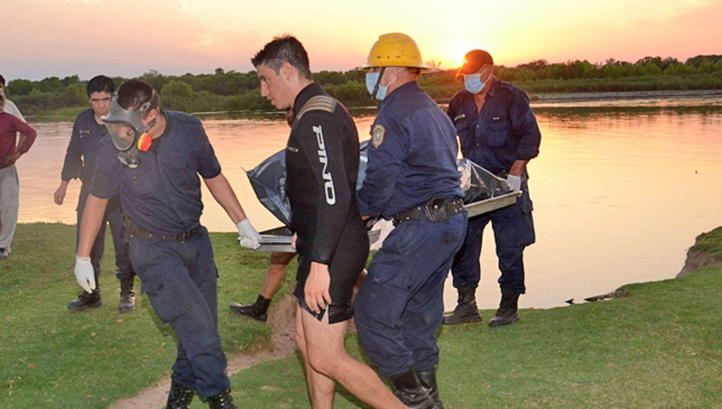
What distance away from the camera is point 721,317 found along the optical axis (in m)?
6.93

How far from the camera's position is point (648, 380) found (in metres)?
5.60

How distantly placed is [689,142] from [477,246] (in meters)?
30.5

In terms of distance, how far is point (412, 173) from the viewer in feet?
14.8

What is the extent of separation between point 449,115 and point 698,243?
6.32 metres

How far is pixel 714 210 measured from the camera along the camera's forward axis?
59.8 ft

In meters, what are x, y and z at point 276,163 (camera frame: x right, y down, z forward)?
(-0.58, -0.28, 4.87)

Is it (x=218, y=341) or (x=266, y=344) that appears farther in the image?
(x=266, y=344)

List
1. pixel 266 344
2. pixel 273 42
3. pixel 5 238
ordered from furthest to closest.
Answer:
pixel 5 238
pixel 266 344
pixel 273 42

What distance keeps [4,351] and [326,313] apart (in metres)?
4.06

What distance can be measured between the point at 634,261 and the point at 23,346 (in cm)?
1056

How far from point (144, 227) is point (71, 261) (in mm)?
6130

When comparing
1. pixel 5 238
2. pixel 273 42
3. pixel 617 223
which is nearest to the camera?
pixel 273 42

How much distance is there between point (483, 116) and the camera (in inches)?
287

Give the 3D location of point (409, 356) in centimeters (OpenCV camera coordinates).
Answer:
(31, 96, 455)

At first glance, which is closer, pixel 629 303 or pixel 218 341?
pixel 218 341

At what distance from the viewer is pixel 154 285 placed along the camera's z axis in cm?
484

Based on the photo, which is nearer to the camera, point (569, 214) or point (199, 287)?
point (199, 287)

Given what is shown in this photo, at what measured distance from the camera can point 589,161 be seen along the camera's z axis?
92.3 feet

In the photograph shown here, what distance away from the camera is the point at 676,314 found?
7152 millimetres

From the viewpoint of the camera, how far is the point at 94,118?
791 centimetres

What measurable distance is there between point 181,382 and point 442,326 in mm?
3141

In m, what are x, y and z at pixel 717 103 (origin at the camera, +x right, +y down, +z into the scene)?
(34.10, -9.65, 68.75)
